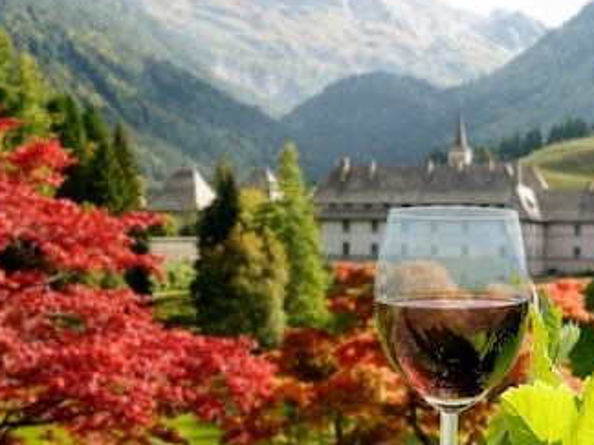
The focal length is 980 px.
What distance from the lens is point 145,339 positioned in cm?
918

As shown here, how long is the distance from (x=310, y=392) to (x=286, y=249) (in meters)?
25.2

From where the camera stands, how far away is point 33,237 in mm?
9867

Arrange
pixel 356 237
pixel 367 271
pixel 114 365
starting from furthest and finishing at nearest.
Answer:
pixel 356 237 → pixel 367 271 → pixel 114 365

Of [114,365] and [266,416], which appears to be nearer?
[114,365]

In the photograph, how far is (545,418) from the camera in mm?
725

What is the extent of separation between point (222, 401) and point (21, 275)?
2.28 meters

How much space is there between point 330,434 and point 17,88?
77.1ft

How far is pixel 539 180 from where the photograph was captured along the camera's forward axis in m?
71.1

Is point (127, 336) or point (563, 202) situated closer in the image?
point (127, 336)

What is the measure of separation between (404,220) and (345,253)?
66.3m

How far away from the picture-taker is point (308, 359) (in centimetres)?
1426

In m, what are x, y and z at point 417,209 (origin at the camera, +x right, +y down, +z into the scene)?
(0.15, -0.02, 1.25)

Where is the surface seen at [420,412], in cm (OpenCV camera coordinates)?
(162, 250, 1271)

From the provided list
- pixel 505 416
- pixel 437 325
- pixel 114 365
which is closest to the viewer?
pixel 505 416

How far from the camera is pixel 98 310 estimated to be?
9404 millimetres

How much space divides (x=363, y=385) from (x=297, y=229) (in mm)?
26213

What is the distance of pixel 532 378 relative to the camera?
86 centimetres

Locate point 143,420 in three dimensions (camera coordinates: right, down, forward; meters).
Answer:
(-1.32, 1.72, 8.49)

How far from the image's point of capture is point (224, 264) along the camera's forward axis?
30765 mm

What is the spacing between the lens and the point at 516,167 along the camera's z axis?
68.2 metres

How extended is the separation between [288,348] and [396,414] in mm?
2329

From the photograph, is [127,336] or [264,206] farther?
[264,206]
